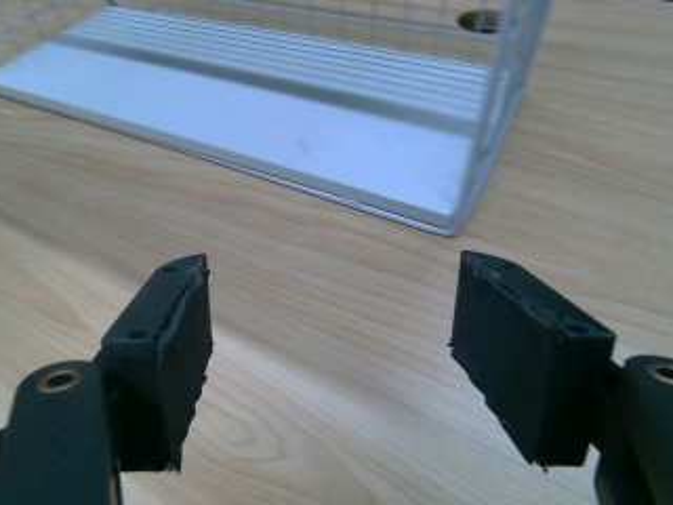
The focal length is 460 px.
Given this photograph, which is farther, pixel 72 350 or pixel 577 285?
pixel 577 285

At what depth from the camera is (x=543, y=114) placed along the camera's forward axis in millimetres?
314

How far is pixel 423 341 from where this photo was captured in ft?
0.675

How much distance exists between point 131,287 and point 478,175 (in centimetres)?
19.4

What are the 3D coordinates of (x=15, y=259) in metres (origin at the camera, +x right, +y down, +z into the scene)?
(-0.179, 0.004, 0.239)

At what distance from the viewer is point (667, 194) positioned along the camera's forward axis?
10.32 inches

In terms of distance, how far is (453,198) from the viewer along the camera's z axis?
0.796 feet

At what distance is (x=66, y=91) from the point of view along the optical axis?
326 millimetres

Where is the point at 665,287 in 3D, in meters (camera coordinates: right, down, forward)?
(0.150, 0.016, 0.223)

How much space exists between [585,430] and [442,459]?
111mm

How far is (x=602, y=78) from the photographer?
34.1cm

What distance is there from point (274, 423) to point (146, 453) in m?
0.121

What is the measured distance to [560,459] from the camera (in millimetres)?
76

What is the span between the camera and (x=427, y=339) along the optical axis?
0.679 feet

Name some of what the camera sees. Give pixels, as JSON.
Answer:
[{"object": "white wire rack", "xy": [291, 116]}]

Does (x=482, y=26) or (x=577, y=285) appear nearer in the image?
(x=577, y=285)

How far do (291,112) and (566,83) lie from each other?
19.9cm
